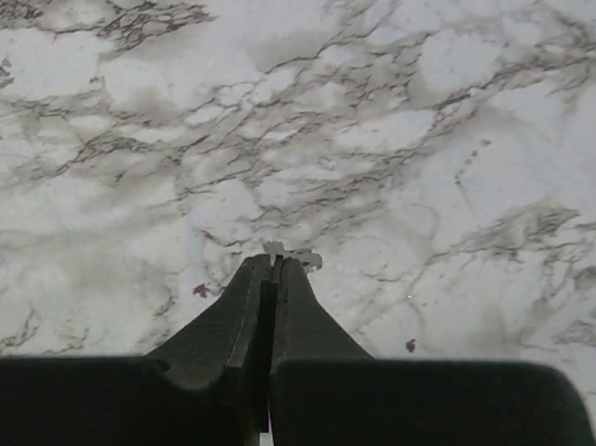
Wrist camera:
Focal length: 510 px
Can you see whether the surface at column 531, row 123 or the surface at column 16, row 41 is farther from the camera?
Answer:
The surface at column 531, row 123 is deeper.
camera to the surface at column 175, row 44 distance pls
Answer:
The camera is 12.1 inches from the surface at column 175, row 44.
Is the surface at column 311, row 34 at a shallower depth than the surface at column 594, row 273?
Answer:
Yep
